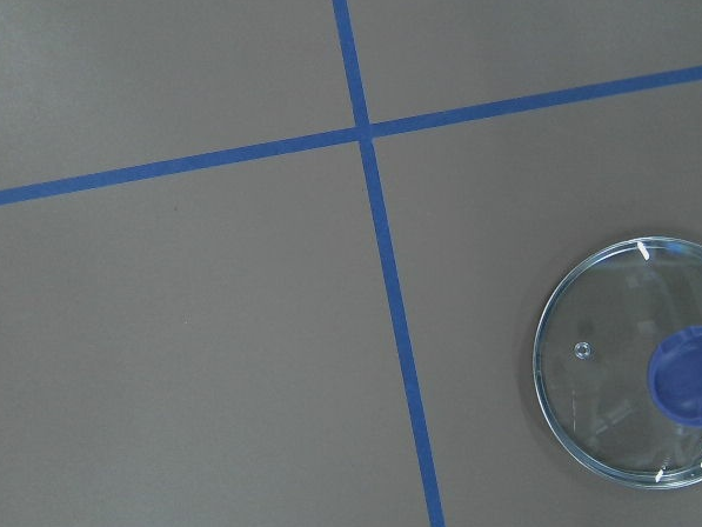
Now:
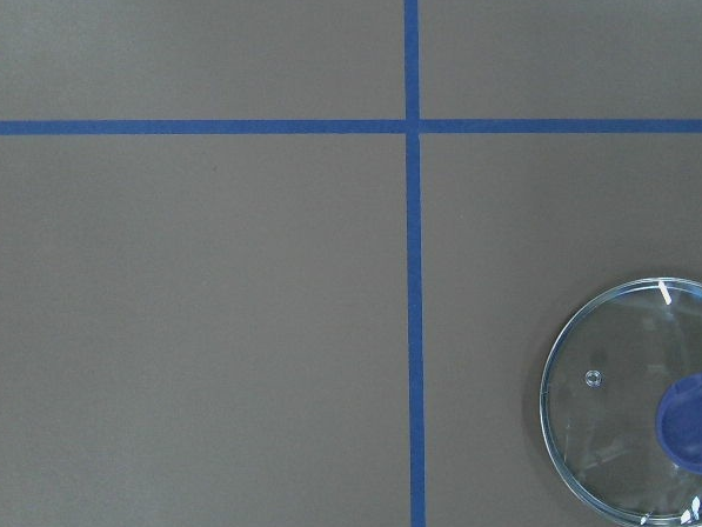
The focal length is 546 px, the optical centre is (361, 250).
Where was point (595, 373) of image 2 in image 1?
[584, 345]
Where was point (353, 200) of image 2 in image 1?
[318, 216]
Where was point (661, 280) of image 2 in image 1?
[638, 241]
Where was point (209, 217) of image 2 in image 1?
[179, 257]
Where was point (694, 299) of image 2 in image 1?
[672, 254]
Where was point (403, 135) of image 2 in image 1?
[357, 143]
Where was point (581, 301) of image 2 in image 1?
[559, 276]
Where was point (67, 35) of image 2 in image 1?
[5, 102]
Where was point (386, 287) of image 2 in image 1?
[365, 296]
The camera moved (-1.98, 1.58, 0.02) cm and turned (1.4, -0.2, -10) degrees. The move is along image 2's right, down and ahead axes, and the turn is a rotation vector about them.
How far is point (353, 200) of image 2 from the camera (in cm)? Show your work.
Same point in image 1: (318, 216)
Lens distortion: small
Without the rotation = (318, 216) rotated by (-1.4, 0.2, 10) degrees = (325, 223)
Parallax in x = 325 − 353 = -28 px
Pixels from centre = 325 − 361 = -36 px
Depth = (focal length × move right − pixels from centre × move ahead) / parallax = (546 × (-1.98) − (-36) × 0.02) / (-28) = (-1081.08 − (-0.72)) / (-28) = -1080.36 / (-28) = 38.6 cm
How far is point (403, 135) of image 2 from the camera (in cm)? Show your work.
Same point in image 1: (357, 143)
Lens distortion: small
Without the rotation = (357, 143) rotated by (-1.4, 0.2, 10) degrees = (376, 158)
Parallax in x = 376 − 403 = -27 px
Pixels from centre = 376 − 361 = 15 px
Depth = (focal length × move right − pixels from centre × move ahead) / parallax = (546 × (-1.98) − 15 × 0.02) / (-27) = (-1081.08 − 0.3) / (-27) = -1081.38 / (-27) = 40.1 cm
